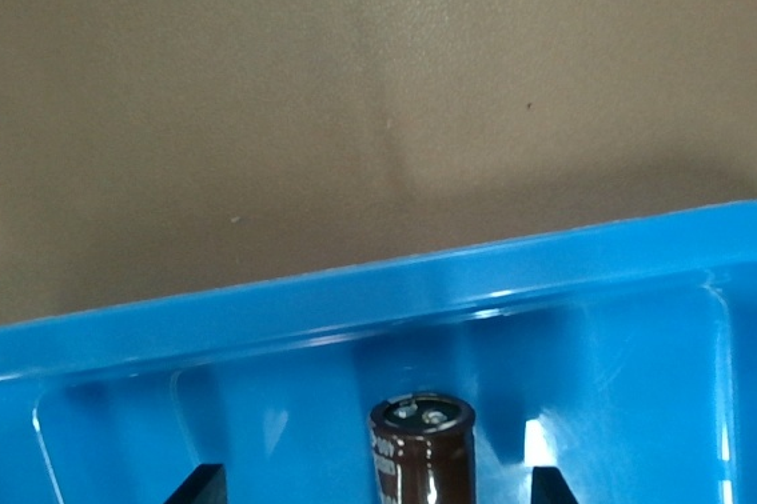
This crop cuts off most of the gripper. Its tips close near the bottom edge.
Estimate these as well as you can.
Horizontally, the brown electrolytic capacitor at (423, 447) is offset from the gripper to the right.
